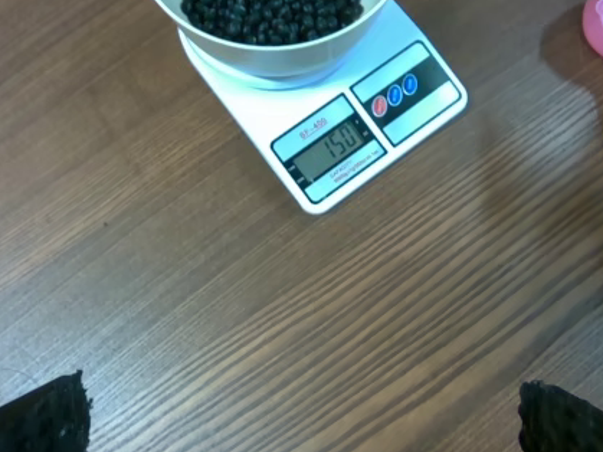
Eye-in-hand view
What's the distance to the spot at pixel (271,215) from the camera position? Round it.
14in.

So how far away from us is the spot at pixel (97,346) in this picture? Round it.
13in.

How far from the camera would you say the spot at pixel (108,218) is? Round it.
14in.

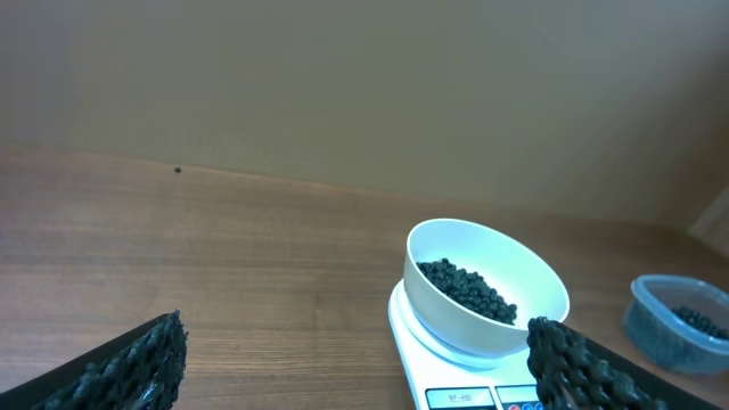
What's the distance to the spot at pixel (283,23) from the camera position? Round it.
20in.

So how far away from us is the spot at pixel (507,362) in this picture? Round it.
14in.

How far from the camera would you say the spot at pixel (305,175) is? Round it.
26in.

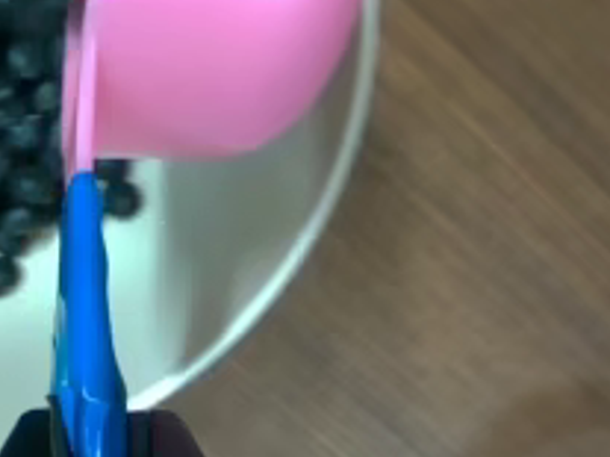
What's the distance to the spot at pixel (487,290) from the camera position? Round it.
12in.

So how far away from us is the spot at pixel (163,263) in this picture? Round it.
8in.

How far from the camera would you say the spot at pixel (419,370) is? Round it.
12in.

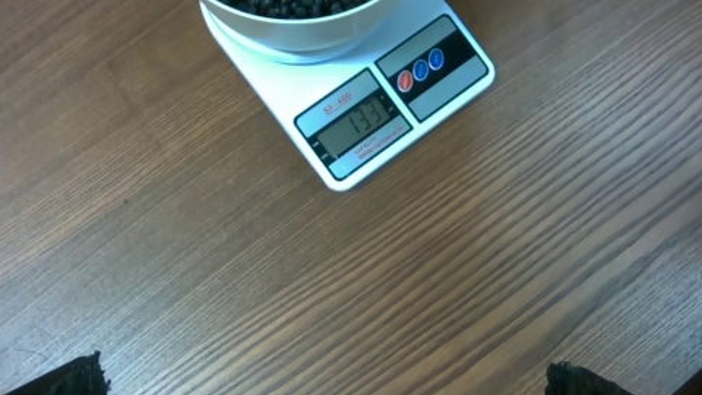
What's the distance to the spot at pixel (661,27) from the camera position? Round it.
15in.

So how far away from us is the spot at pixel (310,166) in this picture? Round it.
14in.

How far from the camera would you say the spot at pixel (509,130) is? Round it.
14in.

